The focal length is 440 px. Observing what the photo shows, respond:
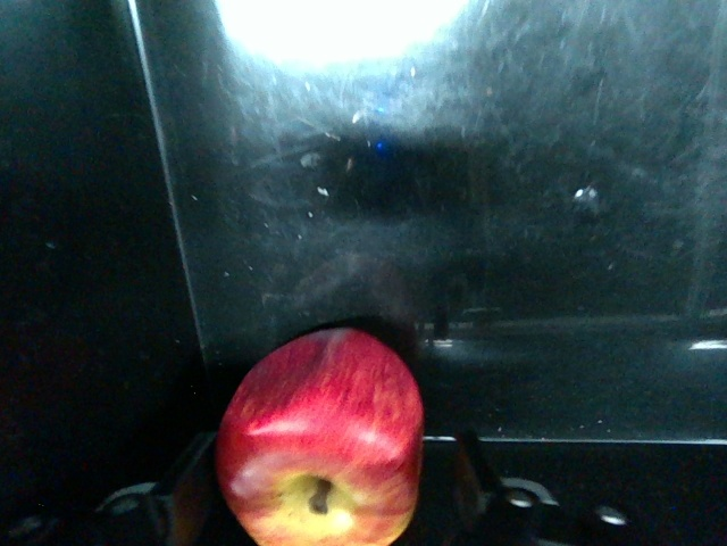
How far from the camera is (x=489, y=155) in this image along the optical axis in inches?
5.79

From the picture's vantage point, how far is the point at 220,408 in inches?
7.69

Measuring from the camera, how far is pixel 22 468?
10.9 cm

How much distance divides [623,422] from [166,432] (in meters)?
0.19

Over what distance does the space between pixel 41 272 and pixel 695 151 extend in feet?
0.65

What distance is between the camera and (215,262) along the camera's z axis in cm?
16.8

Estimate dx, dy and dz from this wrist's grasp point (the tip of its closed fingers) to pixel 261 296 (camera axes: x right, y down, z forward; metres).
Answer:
(-0.031, -0.055, 0.008)

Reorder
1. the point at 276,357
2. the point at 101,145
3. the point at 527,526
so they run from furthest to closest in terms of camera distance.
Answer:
the point at 276,357
the point at 101,145
the point at 527,526

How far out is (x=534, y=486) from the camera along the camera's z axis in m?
0.12

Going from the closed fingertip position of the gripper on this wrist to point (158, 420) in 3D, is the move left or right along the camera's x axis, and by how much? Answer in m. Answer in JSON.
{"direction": "left", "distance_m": 0.066}

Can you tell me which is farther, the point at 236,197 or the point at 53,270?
the point at 236,197

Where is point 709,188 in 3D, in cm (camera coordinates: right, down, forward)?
(11.5, -3.0, 14.7)

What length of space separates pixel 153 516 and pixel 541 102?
15.9cm

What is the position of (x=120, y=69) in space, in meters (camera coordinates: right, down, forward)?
(-0.076, -0.064, 0.134)

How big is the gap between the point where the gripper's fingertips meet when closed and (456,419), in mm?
56

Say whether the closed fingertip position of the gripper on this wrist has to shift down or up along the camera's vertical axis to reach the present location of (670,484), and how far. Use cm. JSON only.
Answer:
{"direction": "down", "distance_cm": 2.1}

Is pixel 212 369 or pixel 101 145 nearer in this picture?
pixel 101 145

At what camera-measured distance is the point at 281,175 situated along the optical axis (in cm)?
15.4

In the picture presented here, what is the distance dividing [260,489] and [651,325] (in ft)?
0.50

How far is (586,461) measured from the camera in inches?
7.33

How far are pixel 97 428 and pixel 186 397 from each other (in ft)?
0.15

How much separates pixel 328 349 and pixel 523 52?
0.11 metres

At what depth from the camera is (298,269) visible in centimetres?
16.7

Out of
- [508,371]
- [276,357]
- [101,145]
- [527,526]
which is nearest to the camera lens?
[527,526]

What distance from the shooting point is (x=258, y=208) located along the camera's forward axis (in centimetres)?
15.9

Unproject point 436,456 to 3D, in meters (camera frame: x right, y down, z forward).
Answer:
(0.031, 0.078, 0.192)

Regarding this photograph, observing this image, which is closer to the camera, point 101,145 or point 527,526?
point 527,526
